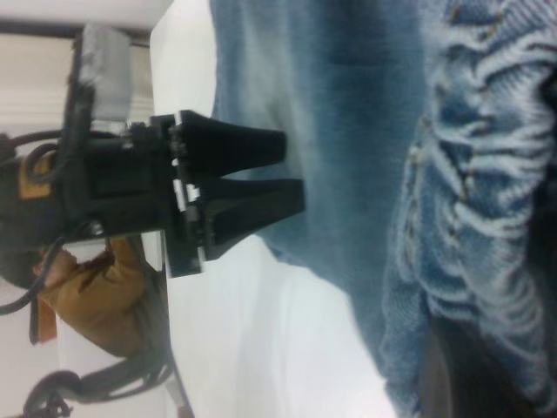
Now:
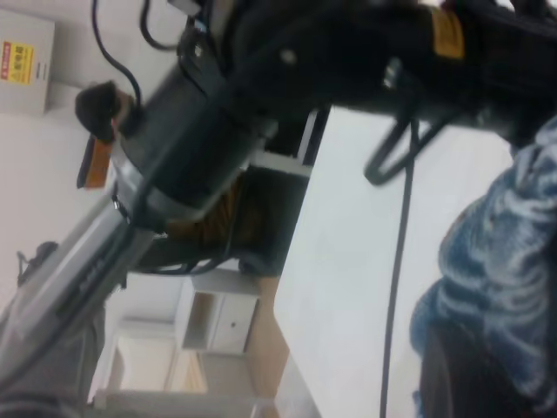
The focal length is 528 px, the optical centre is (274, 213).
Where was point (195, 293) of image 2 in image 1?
[177, 411]
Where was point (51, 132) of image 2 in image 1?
out of view
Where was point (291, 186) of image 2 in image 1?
hidden
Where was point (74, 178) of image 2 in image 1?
[26, 337]
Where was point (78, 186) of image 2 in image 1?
[33, 342]
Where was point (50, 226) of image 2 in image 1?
[16, 393]
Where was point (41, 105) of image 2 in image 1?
out of view
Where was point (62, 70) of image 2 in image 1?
out of view
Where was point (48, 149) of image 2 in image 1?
out of view
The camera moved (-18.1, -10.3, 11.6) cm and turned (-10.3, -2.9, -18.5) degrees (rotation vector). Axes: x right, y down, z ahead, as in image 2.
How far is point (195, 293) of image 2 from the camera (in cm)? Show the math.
Match in image 1: (177, 411)
Lens distortion: small
Without the rotation = (177, 411) rotated by (10.3, 2.9, 18.5) degrees = (168, 275)
Shift in x = 168 - 195 = -27 px
Pixels from centre = 168 - 274 = -106 px
Depth = (focal length · move right - pixels from centre · move ahead) / shift = (528 · (-18.1) - (-106) · 11.6) / (-27) = (-9556.8 - (-1229.6)) / (-27) = -8327.2 / (-27) = 308.4 cm
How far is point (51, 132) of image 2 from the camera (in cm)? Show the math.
Match in image 1: out of view, so can't triangulate
Estimated depth ≈ 300.7 cm
